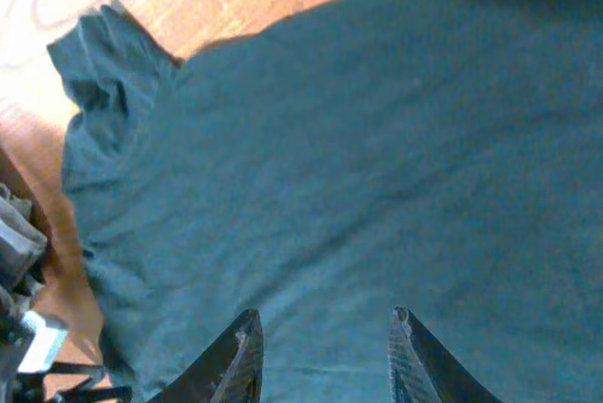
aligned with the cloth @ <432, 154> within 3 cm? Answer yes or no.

No

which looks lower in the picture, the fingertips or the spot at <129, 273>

The fingertips

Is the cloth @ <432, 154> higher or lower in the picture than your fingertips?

Higher

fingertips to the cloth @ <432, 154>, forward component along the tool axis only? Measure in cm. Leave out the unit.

16

